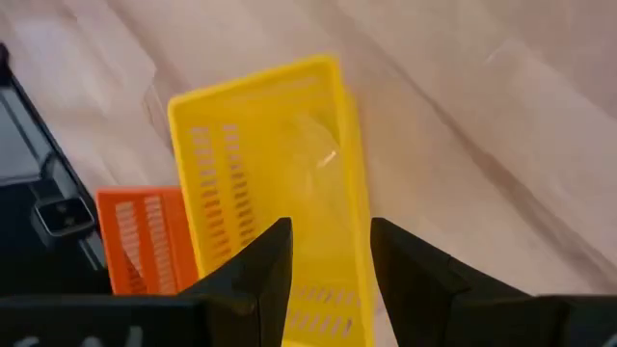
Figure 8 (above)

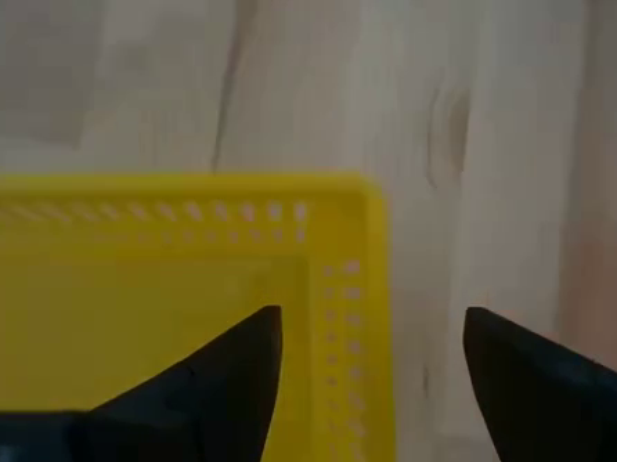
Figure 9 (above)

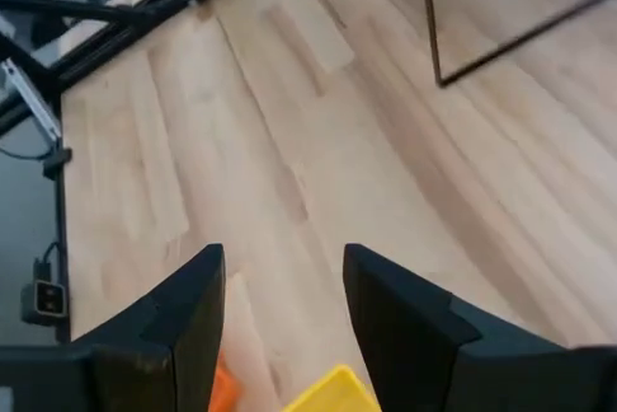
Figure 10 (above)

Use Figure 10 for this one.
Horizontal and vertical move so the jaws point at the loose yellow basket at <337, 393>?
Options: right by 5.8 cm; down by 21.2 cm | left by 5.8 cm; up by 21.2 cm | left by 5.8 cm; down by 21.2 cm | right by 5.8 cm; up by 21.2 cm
right by 5.8 cm; down by 21.2 cm
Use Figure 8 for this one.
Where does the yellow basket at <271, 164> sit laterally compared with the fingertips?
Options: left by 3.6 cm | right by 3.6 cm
left by 3.6 cm
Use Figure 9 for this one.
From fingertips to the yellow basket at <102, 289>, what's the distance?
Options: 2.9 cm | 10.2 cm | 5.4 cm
10.2 cm
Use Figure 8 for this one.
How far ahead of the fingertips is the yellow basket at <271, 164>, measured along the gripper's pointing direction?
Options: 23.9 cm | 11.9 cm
11.9 cm
